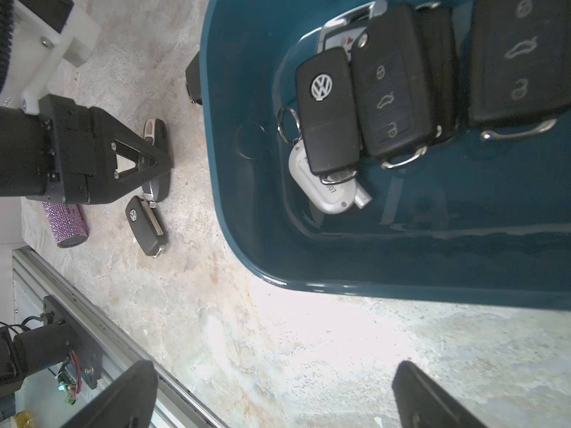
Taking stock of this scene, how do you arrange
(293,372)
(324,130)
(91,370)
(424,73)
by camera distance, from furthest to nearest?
(91,370) > (293,372) > (324,130) > (424,73)

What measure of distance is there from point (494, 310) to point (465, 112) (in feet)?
0.331

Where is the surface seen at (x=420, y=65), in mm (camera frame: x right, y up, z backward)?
(63, 65, -123)

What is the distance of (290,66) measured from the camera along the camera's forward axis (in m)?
0.187

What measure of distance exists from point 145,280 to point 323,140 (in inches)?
10.96

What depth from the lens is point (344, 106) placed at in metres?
0.145

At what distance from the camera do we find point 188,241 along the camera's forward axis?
261mm

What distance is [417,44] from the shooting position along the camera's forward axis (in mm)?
124

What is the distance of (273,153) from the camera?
190mm

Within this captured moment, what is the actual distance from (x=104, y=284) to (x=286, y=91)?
368mm

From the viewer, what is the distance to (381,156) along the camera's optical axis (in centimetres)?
13.7

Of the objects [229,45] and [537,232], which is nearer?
[537,232]

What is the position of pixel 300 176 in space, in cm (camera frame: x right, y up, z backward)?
(1.0, 2.4, -17.5)

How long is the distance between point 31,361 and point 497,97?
588 millimetres

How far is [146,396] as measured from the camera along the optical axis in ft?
0.269

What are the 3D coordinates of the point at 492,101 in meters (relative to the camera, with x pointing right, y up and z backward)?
(0.088, 0.045, -0.113)

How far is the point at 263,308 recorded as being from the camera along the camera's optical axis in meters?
0.216

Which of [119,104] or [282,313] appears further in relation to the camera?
[119,104]

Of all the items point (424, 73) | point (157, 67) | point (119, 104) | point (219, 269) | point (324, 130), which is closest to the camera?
point (424, 73)

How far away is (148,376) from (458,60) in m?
0.190

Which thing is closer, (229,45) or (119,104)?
(229,45)

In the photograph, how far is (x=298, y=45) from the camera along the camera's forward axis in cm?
18.2

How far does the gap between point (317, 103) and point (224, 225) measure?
0.087 metres
